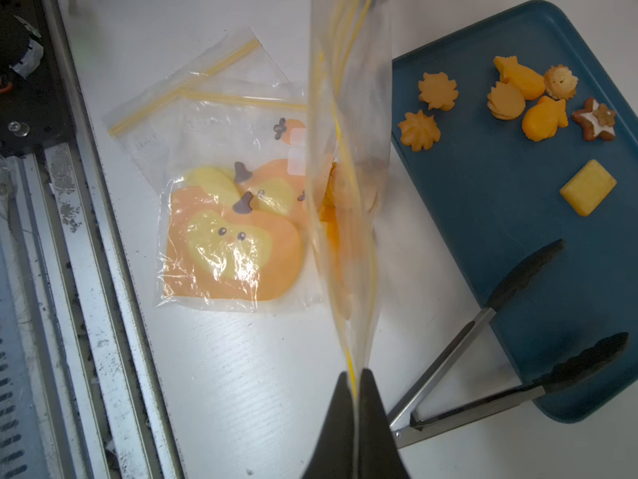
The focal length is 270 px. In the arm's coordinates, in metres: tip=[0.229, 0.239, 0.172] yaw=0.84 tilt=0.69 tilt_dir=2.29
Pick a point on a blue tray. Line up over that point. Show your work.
Blue tray: pixel (636, 276)
Spot straight below the gripper: (334, 332)
Gap right in the picture ≈ 0.316 m
Gap up in the picture ≈ 0.052 m
Picture right, in the arm's axes = (cos(yaw), sin(yaw)) = (cos(0.84), sin(0.84)) = (0.667, 0.745)
Picture up, in the arm's axes = (-sin(yaw), cos(yaw)) = (-0.745, 0.667)
Move = gap right × picture right + gap up × picture up = 0.316 × (0.667, 0.745) + 0.052 × (-0.745, 0.667) = (0.172, 0.270) m
Goal = tip + move = (0.229, 0.239) + (0.172, 0.270) = (0.401, 0.509) m
Length of the move = √(0.172² + 0.270²) = 0.320 m
Lined up to begin with (within 0.02 m)? 0.320 ≥ 0.02, so no
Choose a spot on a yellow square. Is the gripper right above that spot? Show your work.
Yellow square: pixel (590, 185)
Spot straight below the gripper: (334, 332)
Gap right in the picture ≈ 0.267 m
Gap up in the picture ≈ 0.140 m
Picture right, in the arm's axes = (cos(yaw), sin(yaw)) = (cos(0.84), sin(0.84)) = (0.667, 0.745)
Picture up, in the arm's axes = (-sin(yaw), cos(yaw)) = (-0.745, 0.667)
Move = gap right × picture right + gap up × picture up = 0.267 × (0.667, 0.745) + 0.140 × (-0.745, 0.667) = (0.074, 0.292) m
Goal = tip + move = (0.229, 0.239) + (0.074, 0.292) = (0.303, 0.531) m
Length of the move = √(0.074² + 0.292²) = 0.301 m
Lined up (within 0.02 m)? 0.301 ≥ 0.02, so no
